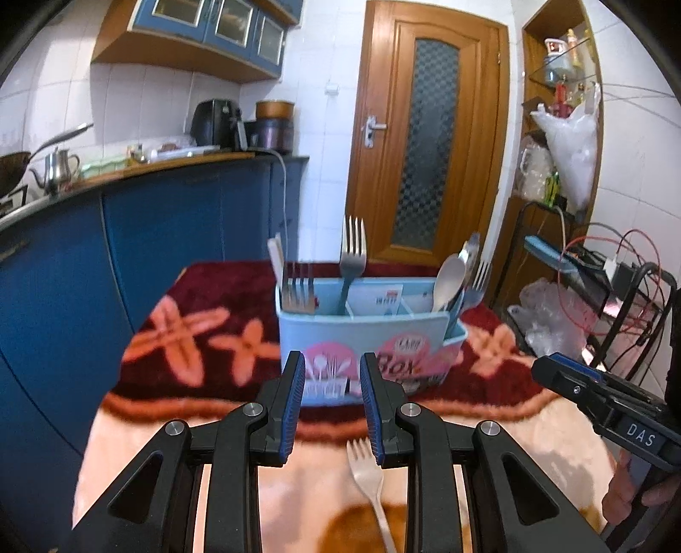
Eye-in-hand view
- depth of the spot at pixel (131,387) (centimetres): 21.1
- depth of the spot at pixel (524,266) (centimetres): 71.0
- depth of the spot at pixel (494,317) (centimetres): 40.7
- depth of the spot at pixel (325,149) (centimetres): 138.5
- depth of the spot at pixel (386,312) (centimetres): 27.2
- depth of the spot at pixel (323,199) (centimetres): 153.5
